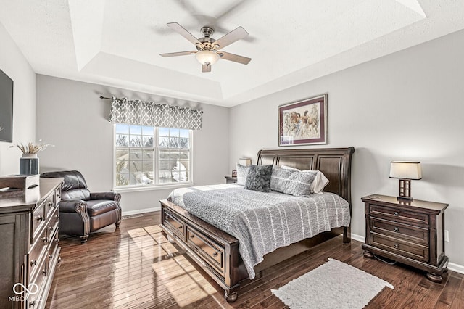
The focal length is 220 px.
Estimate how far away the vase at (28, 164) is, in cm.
227.3
